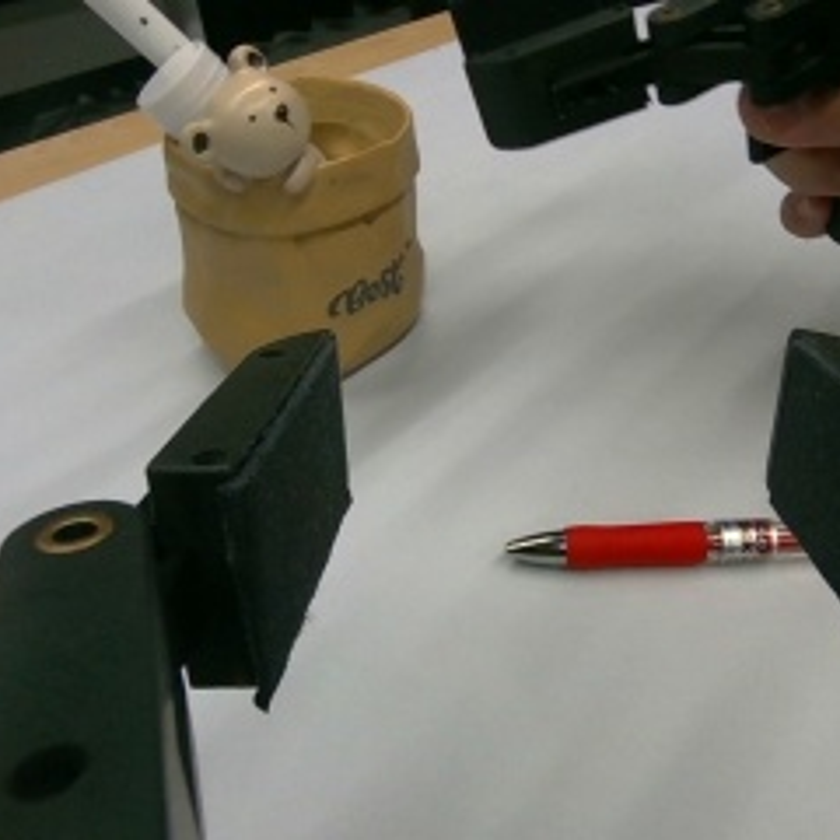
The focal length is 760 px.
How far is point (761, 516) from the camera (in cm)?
22.4
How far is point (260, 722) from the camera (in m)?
0.180
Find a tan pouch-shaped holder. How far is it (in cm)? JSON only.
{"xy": [302, 260], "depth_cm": 22.7}
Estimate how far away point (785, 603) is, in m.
0.203
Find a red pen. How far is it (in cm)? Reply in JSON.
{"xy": [726, 540], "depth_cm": 20.8}
